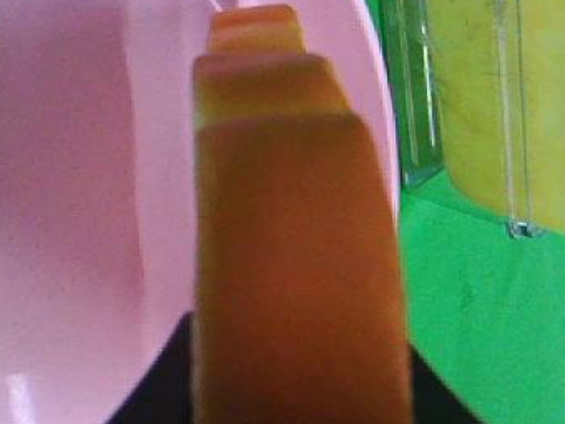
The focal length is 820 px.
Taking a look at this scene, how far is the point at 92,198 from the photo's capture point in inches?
7.42

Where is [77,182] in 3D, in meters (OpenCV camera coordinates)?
(-0.046, -0.007, 0.185)

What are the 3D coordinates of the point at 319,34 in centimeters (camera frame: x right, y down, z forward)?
(1.0, -4.6, 20.7)

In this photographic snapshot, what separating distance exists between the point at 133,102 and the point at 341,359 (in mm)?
131

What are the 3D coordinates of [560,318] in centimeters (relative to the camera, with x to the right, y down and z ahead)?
(13.6, 5.1, 40.7)

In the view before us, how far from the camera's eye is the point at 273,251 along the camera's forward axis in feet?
0.24

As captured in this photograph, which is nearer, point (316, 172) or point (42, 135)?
point (316, 172)

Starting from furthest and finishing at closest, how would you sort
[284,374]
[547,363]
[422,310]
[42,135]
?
[547,363] → [422,310] → [42,135] → [284,374]

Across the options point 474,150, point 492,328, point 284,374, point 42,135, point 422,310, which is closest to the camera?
point 284,374

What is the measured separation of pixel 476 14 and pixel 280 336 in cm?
18.9

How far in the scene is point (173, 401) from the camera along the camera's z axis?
0.09 m

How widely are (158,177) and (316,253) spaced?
0.13 m

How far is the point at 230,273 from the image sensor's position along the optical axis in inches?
2.87

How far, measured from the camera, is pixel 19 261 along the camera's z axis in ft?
0.58

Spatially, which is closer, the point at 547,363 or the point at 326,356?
the point at 326,356

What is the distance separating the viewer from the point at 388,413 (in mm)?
72

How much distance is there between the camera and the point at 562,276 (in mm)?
401

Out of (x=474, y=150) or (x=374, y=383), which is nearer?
(x=374, y=383)

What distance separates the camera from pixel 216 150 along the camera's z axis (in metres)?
0.08

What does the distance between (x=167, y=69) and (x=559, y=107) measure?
11.2 centimetres

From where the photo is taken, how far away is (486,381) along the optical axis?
1.181 feet

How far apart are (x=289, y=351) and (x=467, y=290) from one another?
27.3 centimetres

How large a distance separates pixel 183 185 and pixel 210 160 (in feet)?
0.43
